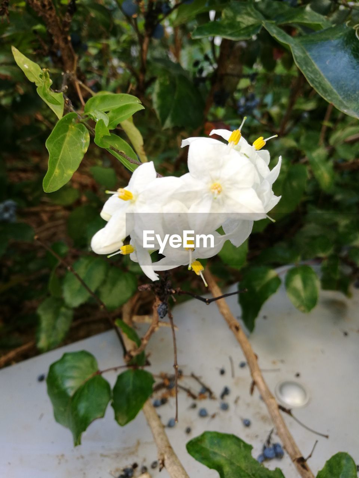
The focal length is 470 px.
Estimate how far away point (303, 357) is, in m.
0.300
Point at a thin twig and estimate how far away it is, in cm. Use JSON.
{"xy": [85, 286], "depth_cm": 25.6}
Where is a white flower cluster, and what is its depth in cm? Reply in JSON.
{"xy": [191, 203], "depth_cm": 15.4}
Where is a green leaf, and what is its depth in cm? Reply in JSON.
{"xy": [77, 391], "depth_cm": 23.7}
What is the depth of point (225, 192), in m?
0.153
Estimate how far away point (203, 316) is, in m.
0.325
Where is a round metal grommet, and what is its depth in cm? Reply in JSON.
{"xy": [291, 393], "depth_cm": 27.9}
